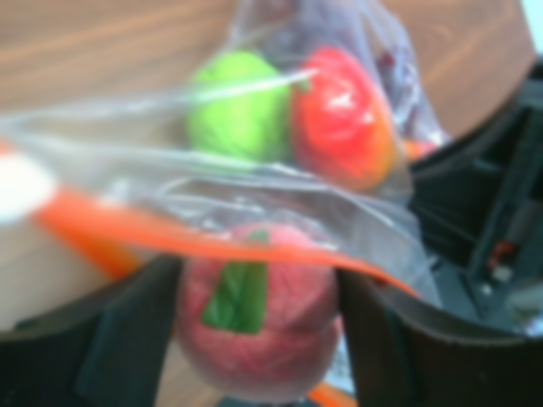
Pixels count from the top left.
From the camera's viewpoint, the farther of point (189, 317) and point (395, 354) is point (189, 317).
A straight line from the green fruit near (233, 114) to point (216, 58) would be 72 millimeters long.
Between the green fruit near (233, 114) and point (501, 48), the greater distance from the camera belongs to point (501, 48).
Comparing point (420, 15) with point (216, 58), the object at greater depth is point (420, 15).
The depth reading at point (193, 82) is 220 millimeters.
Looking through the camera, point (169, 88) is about 212 millimeters away.
